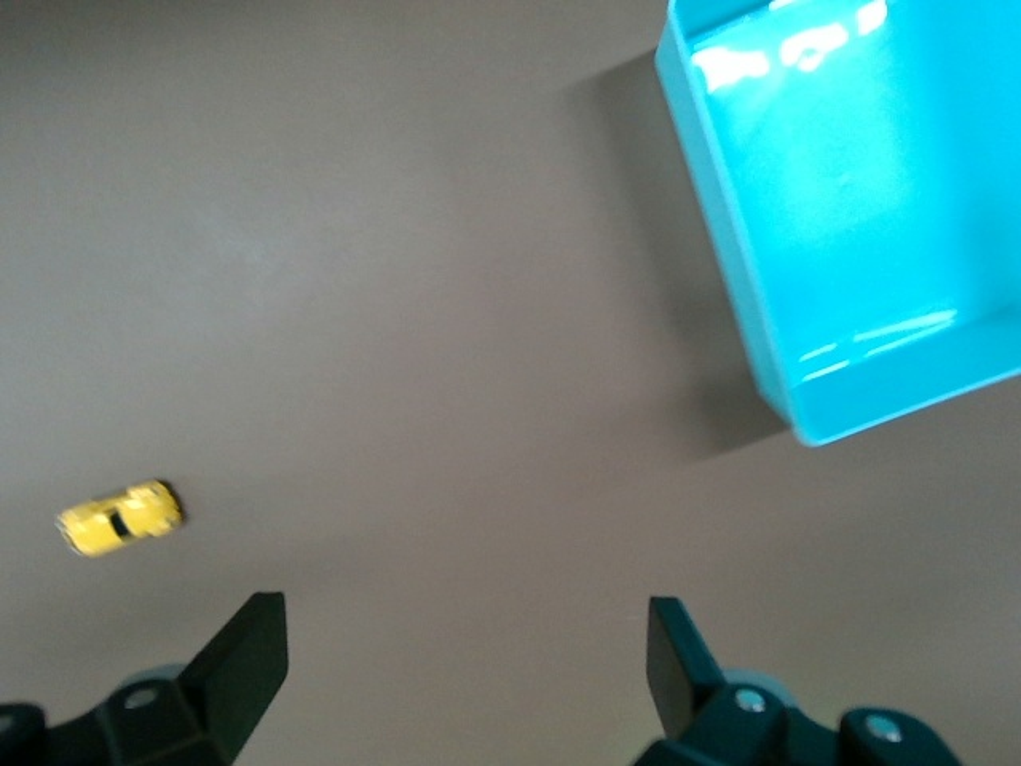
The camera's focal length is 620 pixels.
The real-world width of the yellow beetle car is close to 4.5 cm.
Judging from the image, the yellow beetle car is about 9.8 cm long.
The depth of the yellow beetle car is 54.7 cm.
